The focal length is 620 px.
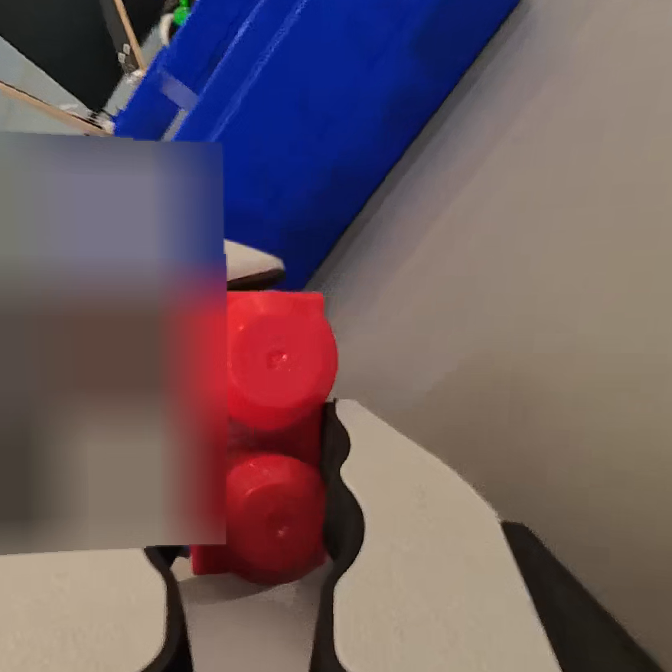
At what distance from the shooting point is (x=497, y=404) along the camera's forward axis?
22.9 centimetres

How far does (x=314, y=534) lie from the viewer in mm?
117

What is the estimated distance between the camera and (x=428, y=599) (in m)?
0.077

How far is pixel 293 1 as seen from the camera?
0.567m

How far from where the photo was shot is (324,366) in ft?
0.396
